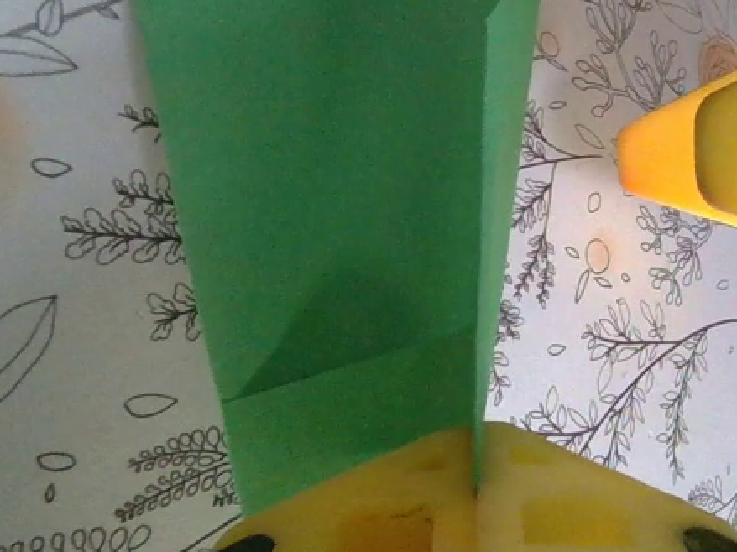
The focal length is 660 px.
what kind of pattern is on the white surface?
line-drawn leaves and branches
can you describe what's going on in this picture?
a piece of green folded paper or card runs down the middle of the view, over a white surface covered in dark botanical line drawings. yellow gripper fingers show at the bottom edge, right by the end of the green piece. there's also a yellow-orange object partly in view on the right.
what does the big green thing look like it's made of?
it looks like paper or thin card with creases in it.
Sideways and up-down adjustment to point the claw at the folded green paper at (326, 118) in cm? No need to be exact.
left: 3 centimetres / up: 4 centimetres
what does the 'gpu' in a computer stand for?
graphics processing unit
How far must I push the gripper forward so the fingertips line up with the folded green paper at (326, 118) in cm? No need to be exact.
4 centimetres
